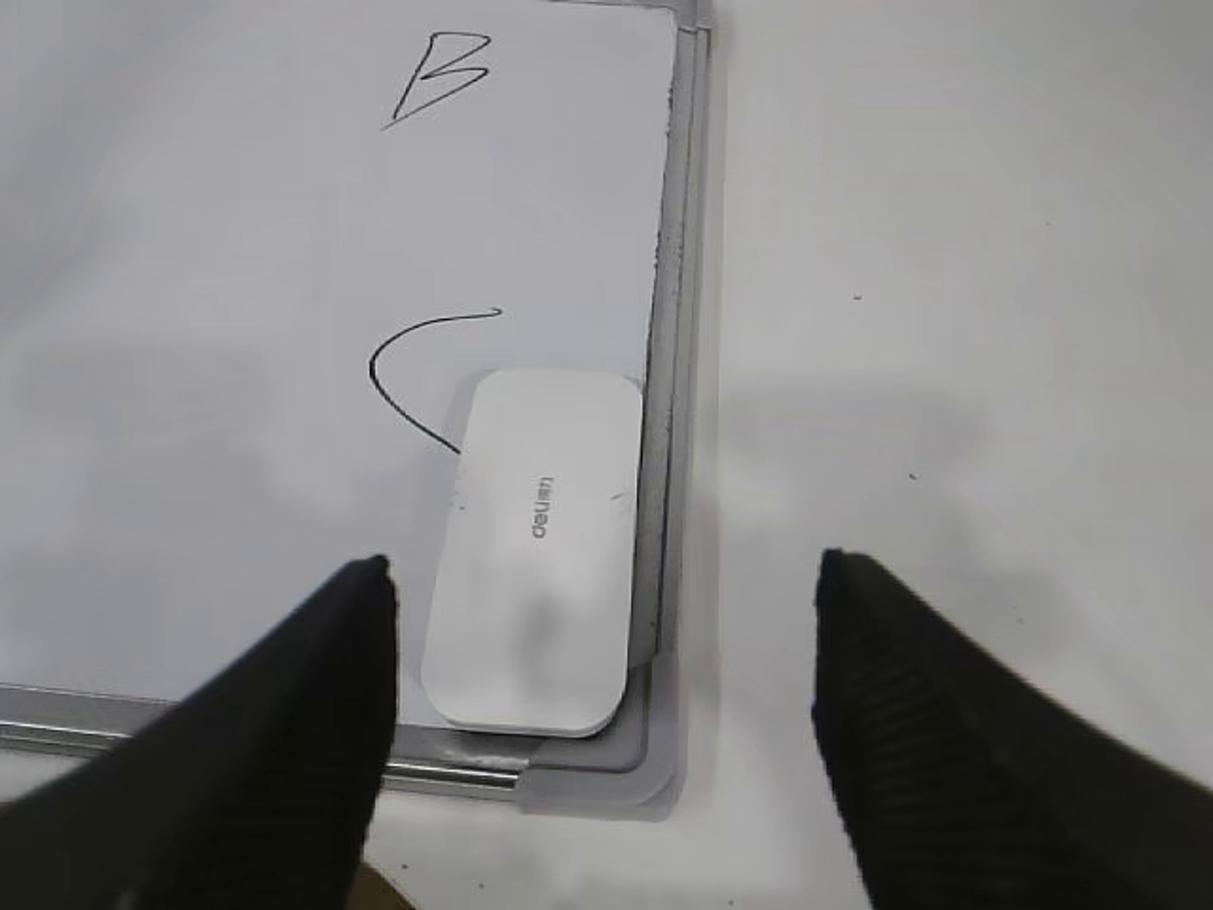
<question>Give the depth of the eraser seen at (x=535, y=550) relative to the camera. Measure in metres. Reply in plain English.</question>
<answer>The range from the camera to the eraser seen at (x=535, y=550) is 0.294m.</answer>
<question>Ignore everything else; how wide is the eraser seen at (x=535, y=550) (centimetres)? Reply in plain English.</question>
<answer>Edge to edge, the eraser seen at (x=535, y=550) spans 6.1cm.</answer>
